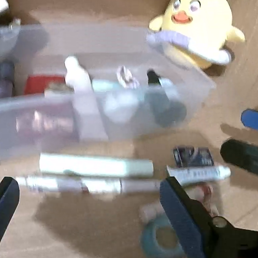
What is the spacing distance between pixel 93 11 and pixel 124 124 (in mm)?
281

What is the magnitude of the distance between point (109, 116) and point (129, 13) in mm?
316

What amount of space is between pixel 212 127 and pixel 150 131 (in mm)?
113

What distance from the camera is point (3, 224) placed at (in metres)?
0.07

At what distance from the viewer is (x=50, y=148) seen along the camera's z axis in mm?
188

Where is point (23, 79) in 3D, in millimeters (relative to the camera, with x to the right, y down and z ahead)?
(-145, -69, 256)

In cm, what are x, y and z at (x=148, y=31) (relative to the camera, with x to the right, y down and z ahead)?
(3.7, -15.7, 31.0)

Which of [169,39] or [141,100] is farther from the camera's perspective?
[169,39]

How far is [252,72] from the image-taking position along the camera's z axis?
365 millimetres

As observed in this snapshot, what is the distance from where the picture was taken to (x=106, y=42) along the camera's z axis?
29.6 cm

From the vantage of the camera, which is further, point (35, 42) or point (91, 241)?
point (35, 42)

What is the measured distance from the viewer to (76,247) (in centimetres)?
13.9

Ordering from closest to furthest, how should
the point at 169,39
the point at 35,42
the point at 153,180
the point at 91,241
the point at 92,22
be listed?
the point at 91,241 → the point at 153,180 → the point at 35,42 → the point at 169,39 → the point at 92,22

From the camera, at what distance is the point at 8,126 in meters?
0.14

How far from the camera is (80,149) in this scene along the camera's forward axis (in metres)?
0.21

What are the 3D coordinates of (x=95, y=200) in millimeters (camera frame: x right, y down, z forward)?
(-28, 63, 173)

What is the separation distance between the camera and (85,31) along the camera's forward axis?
264 millimetres

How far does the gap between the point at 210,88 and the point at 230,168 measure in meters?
0.11

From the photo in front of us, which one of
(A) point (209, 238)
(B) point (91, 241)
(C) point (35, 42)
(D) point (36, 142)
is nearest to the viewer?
(A) point (209, 238)

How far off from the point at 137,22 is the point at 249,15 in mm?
254

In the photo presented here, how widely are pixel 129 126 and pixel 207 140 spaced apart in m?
0.12

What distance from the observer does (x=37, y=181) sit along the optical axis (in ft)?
0.53
